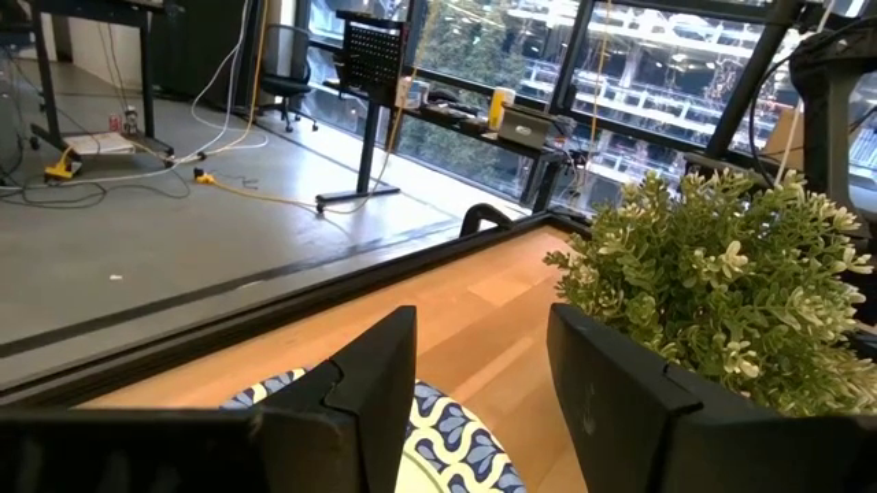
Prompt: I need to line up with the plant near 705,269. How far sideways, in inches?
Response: 5.1 in to the right.

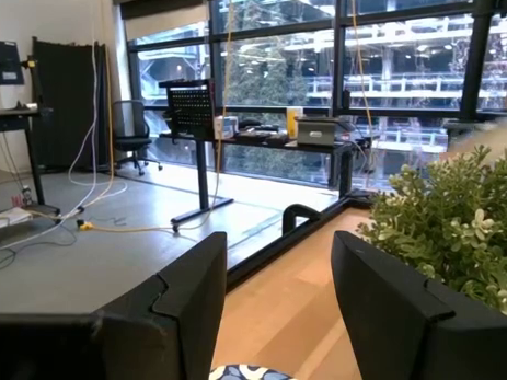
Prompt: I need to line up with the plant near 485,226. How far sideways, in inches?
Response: 5.7 in to the right.

